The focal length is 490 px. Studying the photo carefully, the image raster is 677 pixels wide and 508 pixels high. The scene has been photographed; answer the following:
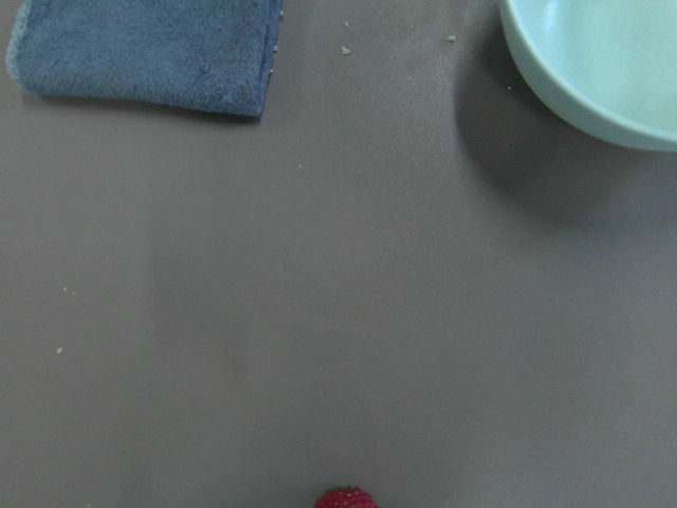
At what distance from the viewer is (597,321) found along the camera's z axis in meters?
0.215

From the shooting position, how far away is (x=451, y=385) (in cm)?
21.7

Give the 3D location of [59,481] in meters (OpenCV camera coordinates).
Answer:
(-0.131, 0.107, 0.228)

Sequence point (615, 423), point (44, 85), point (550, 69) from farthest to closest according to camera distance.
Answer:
1. point (44, 85)
2. point (615, 423)
3. point (550, 69)

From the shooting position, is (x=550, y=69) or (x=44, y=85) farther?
(x=44, y=85)

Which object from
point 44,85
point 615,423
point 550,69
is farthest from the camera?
point 44,85

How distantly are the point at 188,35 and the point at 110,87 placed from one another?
1.74 inches

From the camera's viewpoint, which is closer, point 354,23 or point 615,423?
point 615,423

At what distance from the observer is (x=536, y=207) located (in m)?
0.221

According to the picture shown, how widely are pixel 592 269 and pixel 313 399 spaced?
0.137m

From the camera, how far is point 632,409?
21.0cm

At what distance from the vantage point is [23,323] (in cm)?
23.6

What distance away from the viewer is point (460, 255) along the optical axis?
0.222 m

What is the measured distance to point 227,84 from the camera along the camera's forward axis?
8.79 inches

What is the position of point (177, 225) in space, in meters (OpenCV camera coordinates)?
(-0.078, -0.013, 0.234)

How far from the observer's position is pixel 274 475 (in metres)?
0.220

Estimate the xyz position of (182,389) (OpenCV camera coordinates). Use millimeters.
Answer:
(-73, 64, 227)

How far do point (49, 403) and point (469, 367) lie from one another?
197 millimetres

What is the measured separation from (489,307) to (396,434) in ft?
0.230

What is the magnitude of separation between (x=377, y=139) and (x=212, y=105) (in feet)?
0.257

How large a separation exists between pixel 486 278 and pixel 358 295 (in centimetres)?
5.8

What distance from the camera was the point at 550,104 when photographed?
18.8cm

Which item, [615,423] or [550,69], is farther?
[615,423]
